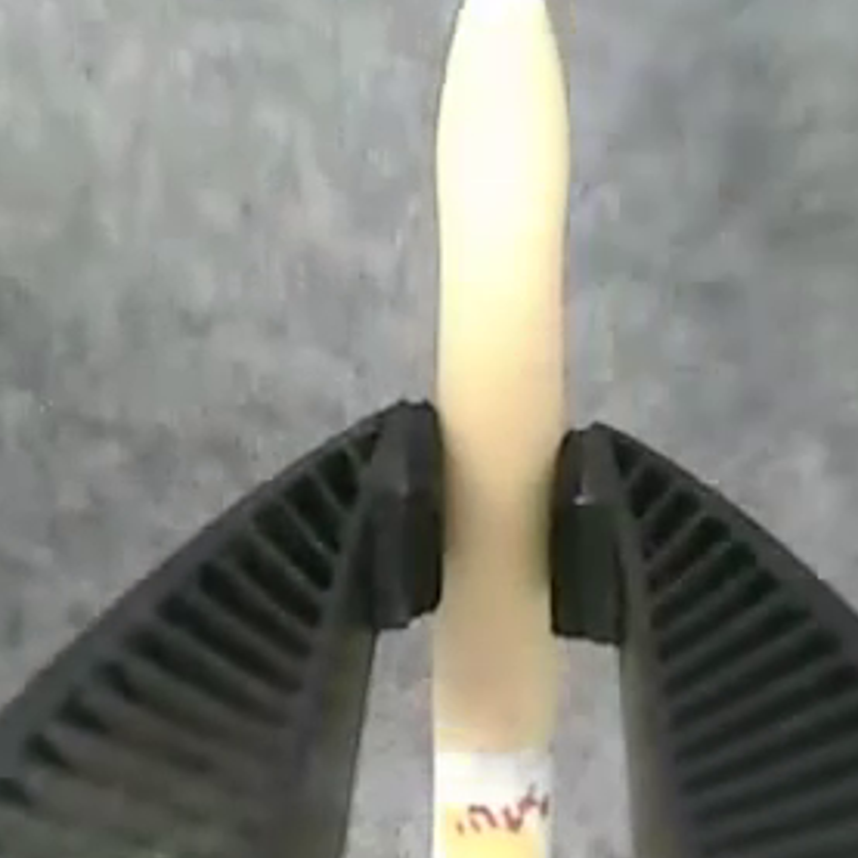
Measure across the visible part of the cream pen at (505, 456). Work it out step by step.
Real size ~ 1.0 cm
Endpoints: (445, 457), (557, 456)
Size in the image = sqrt((557 - 445)**2 + (457 - 456)**2) = 112 px
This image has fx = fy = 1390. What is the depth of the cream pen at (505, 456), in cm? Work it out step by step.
Distance from the camera = focal length * real size / size in the image = 1390 * 1.0 / 112 = 12.4 cm
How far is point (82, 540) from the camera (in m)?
0.179
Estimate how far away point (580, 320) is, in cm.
18.2
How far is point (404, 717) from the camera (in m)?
0.185
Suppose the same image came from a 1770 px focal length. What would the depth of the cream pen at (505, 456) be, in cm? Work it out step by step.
Distance from the camera = focal length * real size / size in the image = 1770 * 1.0 / 112 = 15.8 cm
